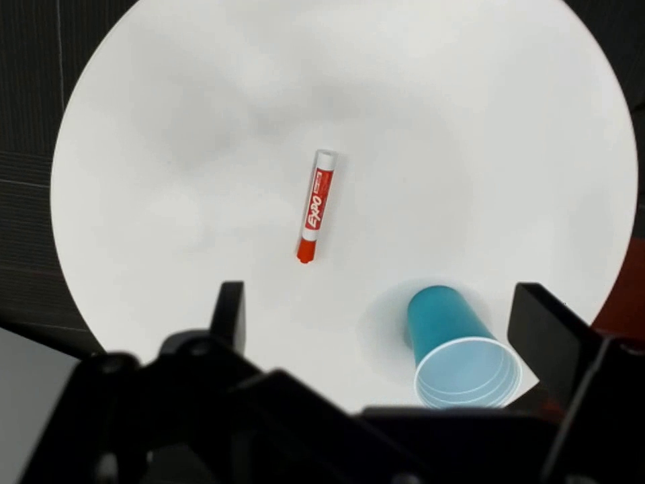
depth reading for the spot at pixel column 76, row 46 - 103.0cm
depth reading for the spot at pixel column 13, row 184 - 115.7cm
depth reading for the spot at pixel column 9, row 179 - 115.1cm
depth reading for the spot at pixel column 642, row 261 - 132.4cm
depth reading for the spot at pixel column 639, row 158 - 120.7cm
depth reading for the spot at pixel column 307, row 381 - 60.5cm
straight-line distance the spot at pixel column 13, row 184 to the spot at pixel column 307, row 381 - 97.5cm
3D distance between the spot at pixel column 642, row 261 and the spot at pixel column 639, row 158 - 28.2cm
